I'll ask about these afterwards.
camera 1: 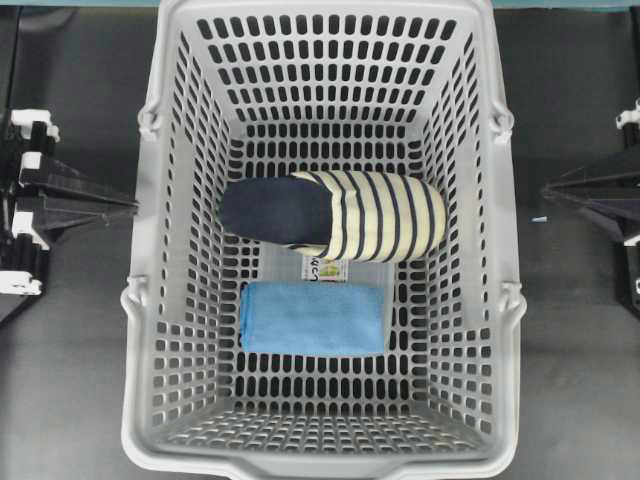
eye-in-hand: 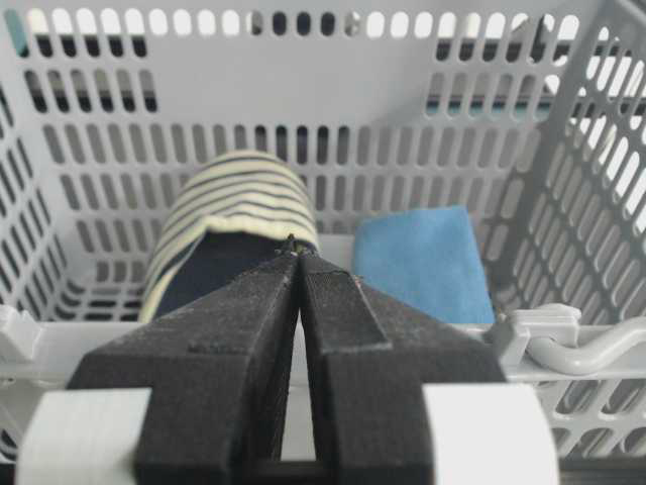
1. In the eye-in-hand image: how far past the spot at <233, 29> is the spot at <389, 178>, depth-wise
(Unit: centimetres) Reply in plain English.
The spot at <389, 178> sits 8.0 centimeters further back.
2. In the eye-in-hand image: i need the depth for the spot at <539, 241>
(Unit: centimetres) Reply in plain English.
About 51.0 centimeters.
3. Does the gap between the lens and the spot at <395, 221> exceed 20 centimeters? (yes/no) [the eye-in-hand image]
yes
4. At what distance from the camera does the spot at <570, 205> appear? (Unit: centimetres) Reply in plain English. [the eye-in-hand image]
I'd estimate 45.5 centimeters.
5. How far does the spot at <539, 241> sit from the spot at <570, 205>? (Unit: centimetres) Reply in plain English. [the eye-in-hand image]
Roughly 6.1 centimeters.
